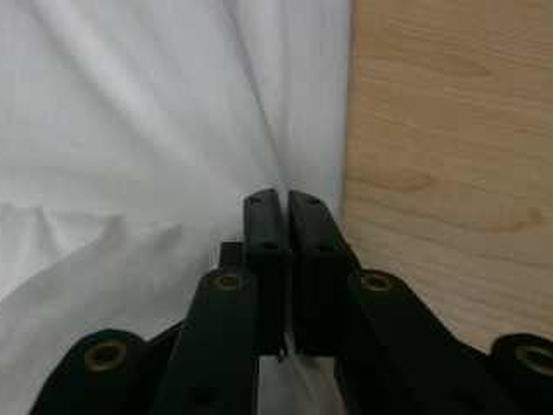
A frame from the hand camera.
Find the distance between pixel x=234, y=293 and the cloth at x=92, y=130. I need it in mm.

approximately 104 millimeters

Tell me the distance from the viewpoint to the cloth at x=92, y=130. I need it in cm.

approximately 13.7 centimeters

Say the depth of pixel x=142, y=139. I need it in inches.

approximately 5.2 inches

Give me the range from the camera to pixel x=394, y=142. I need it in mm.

approximately 139 millimeters

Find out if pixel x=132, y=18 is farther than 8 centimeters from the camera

yep

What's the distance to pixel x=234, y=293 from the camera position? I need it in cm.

approximately 6.7 centimeters

